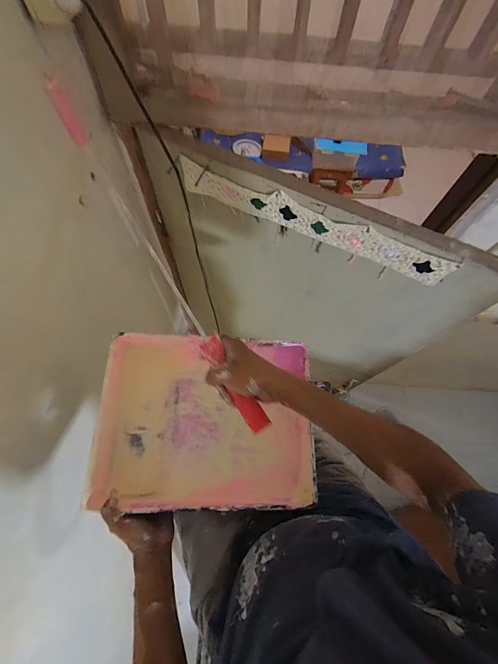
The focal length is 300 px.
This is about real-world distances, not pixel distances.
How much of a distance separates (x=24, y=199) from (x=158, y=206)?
423 mm

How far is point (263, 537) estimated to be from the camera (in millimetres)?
410

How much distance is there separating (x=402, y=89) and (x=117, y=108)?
54.9 centimetres

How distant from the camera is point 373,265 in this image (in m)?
0.676

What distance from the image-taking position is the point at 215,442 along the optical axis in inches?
20.65

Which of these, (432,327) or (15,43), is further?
(432,327)

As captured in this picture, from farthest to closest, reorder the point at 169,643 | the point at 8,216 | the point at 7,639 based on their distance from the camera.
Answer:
the point at 7,639, the point at 8,216, the point at 169,643

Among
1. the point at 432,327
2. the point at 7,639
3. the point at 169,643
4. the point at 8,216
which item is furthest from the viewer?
the point at 432,327

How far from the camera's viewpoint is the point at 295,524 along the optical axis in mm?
413

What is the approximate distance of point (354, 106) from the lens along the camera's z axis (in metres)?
0.576

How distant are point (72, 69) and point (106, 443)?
621mm

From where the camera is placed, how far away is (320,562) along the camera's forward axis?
333 millimetres

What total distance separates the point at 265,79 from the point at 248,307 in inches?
26.10

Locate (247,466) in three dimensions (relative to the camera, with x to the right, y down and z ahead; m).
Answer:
(-0.003, 0.228, 0.512)

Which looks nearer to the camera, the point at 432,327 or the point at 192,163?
the point at 192,163

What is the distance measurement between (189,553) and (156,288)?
840mm

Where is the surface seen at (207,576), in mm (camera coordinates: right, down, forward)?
(-59, 351, 433)

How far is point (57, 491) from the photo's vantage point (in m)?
0.621

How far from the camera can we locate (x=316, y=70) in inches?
21.16

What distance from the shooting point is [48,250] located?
537mm

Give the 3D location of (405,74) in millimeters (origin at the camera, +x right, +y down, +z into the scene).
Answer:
(271, -448, 525)

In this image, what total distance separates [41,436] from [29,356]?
148mm

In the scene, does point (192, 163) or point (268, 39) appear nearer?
point (268, 39)
